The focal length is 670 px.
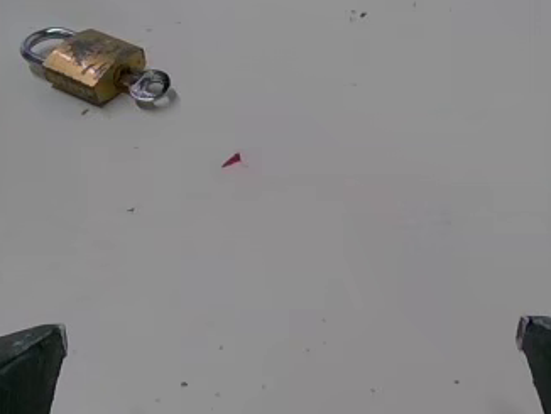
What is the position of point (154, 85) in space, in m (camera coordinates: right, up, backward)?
(-0.037, 0.037, -0.208)

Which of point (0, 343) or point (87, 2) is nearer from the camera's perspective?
point (0, 343)

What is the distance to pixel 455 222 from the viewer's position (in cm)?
16.5

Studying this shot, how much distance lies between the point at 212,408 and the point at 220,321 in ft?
0.070

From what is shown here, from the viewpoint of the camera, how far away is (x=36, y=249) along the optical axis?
163 millimetres

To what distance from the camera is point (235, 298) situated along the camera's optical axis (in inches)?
5.95

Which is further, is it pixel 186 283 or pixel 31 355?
pixel 186 283

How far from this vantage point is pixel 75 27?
0.763ft

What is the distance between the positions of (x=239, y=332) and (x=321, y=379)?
0.021m

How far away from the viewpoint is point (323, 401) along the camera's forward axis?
0.434 ft

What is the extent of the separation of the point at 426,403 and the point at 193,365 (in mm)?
48

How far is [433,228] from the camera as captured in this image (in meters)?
0.164

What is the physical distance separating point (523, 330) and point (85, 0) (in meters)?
0.199

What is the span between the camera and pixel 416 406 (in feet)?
0.425

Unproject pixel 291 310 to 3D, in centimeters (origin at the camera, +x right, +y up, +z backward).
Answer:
(0.4, -2.3, -14.8)

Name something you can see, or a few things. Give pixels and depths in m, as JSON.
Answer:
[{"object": "key", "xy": [149, 85], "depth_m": 0.207}]

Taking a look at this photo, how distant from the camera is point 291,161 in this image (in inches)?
7.22
